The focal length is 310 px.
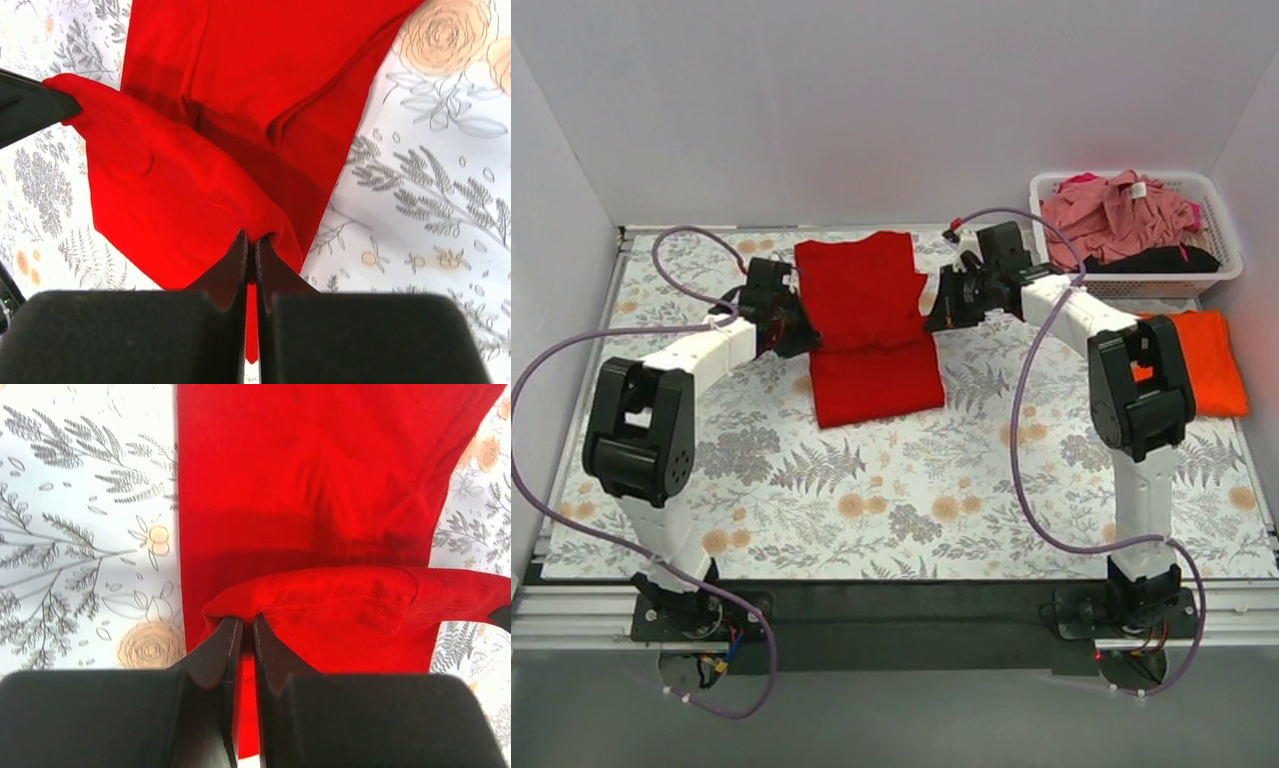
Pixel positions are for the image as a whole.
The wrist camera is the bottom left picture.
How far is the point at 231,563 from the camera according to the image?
0.194m

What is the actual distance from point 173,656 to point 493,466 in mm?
319

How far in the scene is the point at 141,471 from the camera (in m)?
0.163

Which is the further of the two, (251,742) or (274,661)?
(251,742)

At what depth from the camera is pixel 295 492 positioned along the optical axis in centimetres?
20.1

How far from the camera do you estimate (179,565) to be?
0.610ft

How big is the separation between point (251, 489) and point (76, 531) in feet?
0.325

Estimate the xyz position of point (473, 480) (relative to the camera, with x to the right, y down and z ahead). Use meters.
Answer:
(0.199, -0.087, 0.274)

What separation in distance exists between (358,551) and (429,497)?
7.6 cm

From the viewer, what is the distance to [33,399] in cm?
13.8

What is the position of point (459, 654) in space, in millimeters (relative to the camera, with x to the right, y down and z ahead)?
(234, 83, 344)

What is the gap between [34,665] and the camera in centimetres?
16.8

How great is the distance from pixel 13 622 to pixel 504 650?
19.64 inches

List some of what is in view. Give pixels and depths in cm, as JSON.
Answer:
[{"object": "shirt", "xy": [319, 472], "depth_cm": 20.3}]

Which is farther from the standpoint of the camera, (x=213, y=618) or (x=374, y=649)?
(x=374, y=649)

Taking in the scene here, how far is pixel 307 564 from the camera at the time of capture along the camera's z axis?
21.7cm

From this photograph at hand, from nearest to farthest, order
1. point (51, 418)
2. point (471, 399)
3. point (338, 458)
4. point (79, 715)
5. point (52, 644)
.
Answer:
point (79, 715)
point (51, 418)
point (52, 644)
point (338, 458)
point (471, 399)

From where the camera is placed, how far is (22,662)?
16.5 cm
